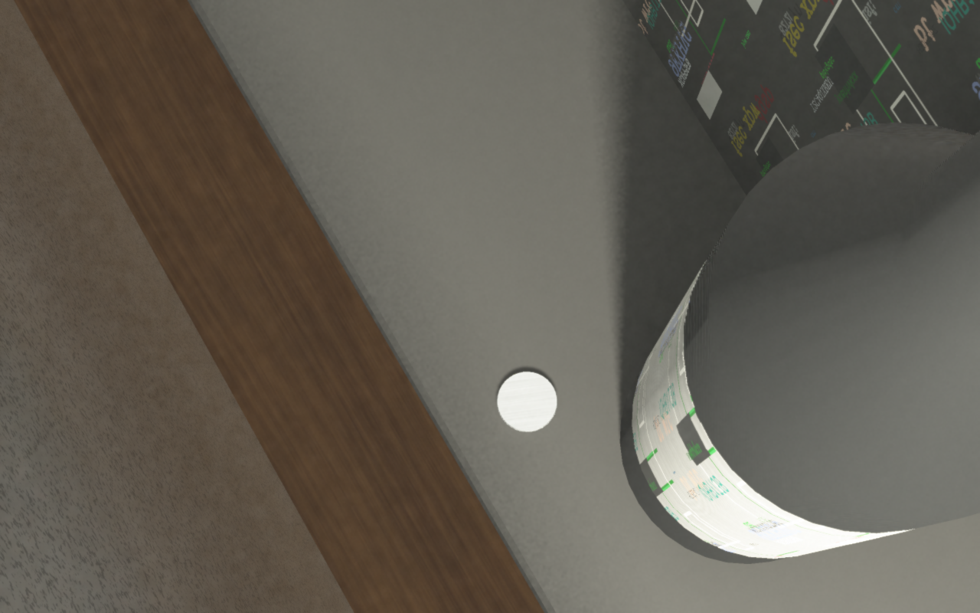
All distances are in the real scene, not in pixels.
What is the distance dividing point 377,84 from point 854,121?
17.5 centimetres

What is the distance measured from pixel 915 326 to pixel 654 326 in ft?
0.78

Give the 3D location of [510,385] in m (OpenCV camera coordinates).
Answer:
(0.006, 0.025, 0.455)

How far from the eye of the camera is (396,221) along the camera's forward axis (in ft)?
1.54

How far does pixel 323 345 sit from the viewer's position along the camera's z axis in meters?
1.18

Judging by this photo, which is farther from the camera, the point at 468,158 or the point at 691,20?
the point at 468,158

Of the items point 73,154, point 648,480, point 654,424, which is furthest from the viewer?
point 73,154

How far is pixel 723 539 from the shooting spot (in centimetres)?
38.5

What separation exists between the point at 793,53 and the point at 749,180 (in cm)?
8.8

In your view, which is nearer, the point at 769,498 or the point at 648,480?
the point at 769,498

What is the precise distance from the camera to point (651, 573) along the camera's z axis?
44.4 cm

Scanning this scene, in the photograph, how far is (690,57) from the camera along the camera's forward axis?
1.476ft

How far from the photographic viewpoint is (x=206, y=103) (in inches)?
48.09

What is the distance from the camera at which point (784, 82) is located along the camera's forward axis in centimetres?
39.0

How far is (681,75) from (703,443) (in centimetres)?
18.9

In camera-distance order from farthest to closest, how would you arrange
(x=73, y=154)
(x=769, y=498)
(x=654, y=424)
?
(x=73, y=154) > (x=654, y=424) > (x=769, y=498)

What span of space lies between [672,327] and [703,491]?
0.04 metres

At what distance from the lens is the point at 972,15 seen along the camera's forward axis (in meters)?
0.28

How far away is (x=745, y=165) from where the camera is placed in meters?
0.46

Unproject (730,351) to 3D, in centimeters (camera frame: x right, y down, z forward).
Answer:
(4.4, 0.8, 26.5)

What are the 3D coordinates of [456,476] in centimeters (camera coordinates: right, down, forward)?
(-2.6, 13.5, 115.5)

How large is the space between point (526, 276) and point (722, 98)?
8.3 cm
